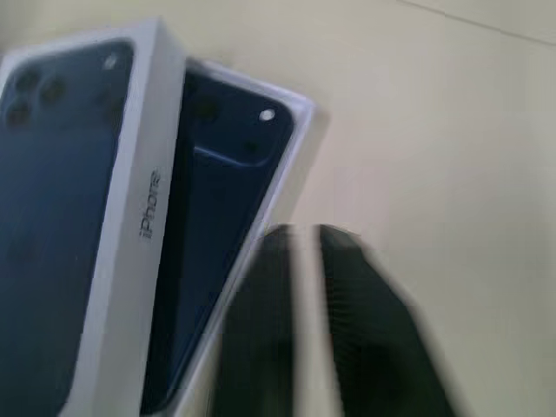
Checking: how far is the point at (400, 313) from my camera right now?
about 2.6 inches
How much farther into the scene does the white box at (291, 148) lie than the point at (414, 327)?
about 4.5 inches
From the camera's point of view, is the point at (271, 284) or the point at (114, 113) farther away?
the point at (114, 113)
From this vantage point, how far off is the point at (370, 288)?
about 2.7 inches
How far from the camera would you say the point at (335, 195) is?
about 6.8 inches
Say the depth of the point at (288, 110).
about 7.2 inches
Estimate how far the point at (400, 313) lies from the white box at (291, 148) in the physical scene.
about 4.9 inches
